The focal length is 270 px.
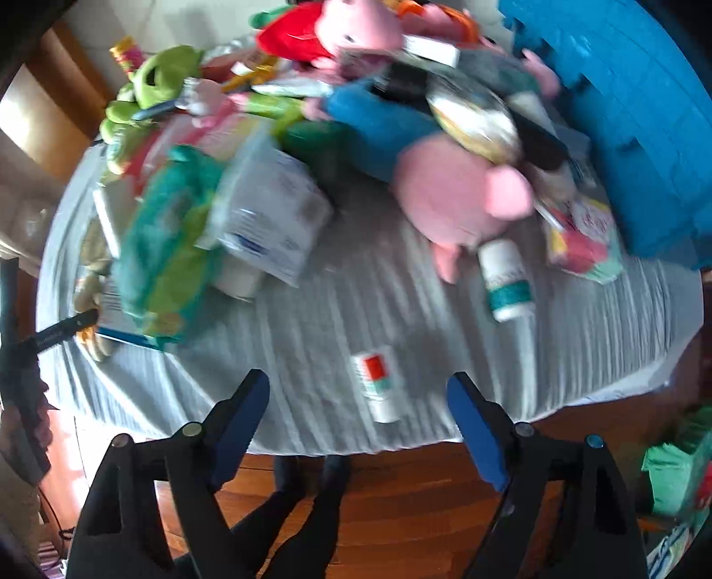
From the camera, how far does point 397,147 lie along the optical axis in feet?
0.587

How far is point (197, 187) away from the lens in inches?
5.45

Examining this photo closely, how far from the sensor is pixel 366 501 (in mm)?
830

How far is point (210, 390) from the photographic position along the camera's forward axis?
20.3 centimetres

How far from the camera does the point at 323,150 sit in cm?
17.7

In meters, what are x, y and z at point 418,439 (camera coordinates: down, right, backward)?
(0.104, 0.046, -0.185)

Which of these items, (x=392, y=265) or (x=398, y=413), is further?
(x=392, y=265)

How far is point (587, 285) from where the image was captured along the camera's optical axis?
19.9 centimetres

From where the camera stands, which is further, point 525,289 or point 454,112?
point 525,289

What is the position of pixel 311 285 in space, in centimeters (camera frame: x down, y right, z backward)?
(-1.3, -3.7, -21.8)

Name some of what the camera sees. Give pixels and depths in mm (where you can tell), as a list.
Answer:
- white-green bottle (507,281): 187 mm
- blue crate (623,112)

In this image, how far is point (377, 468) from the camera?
2.864 feet

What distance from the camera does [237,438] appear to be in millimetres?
78

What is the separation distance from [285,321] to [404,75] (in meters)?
0.205

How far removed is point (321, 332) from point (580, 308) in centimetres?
23.8

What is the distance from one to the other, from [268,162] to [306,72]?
7.17 inches

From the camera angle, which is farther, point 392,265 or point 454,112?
point 392,265

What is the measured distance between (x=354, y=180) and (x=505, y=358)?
20.3cm
